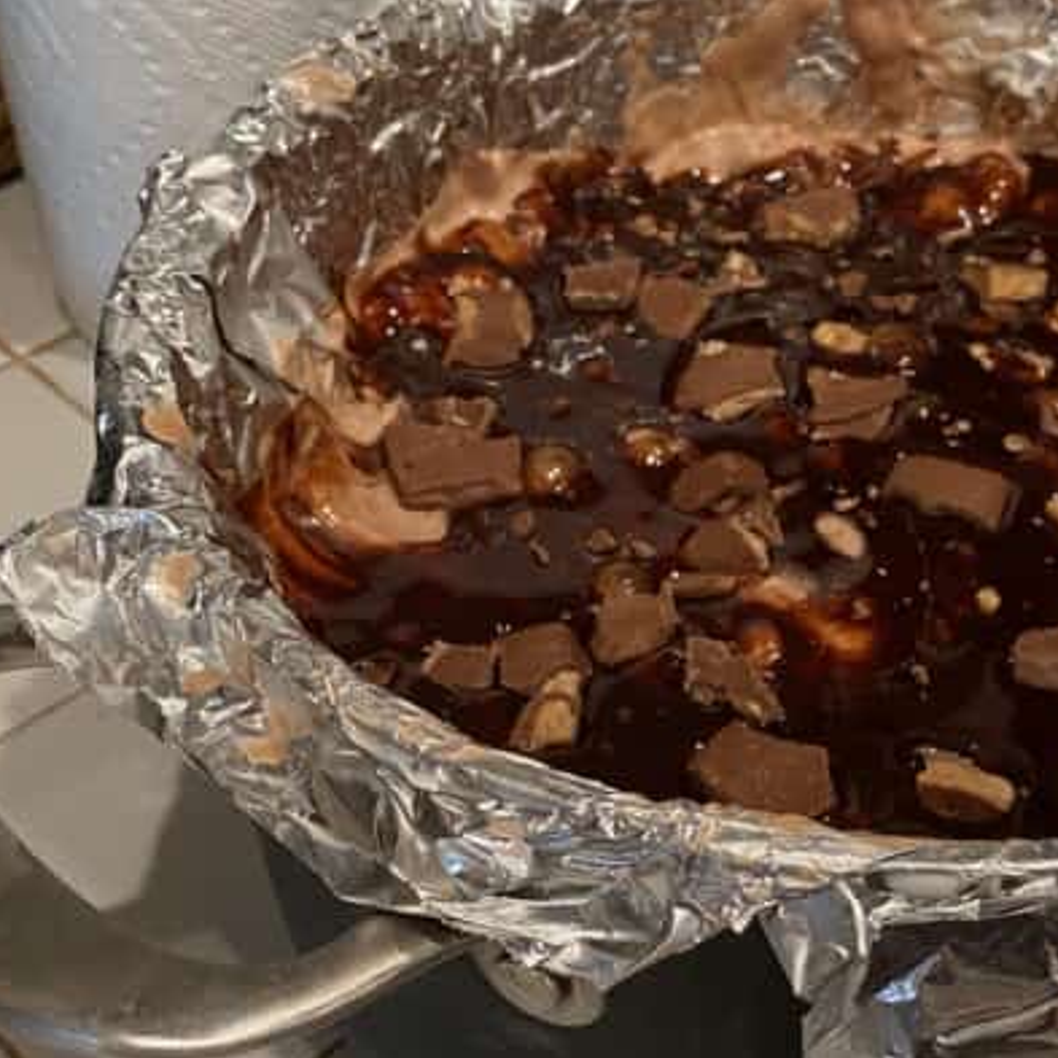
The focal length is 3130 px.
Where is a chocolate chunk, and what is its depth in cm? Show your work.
Location: (765, 773)
Edges: (693, 755), (835, 792)
Apparent size = √((835 - 693)² + (792 - 755)²) = 147 px
Physical size ≈ 2.7 cm
Depth = focal length · physical size / apparent size = 3130 · 2.7 / 147 = 57.5 cm
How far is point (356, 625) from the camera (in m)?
0.622
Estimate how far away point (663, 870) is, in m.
0.500
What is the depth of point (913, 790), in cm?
58.5
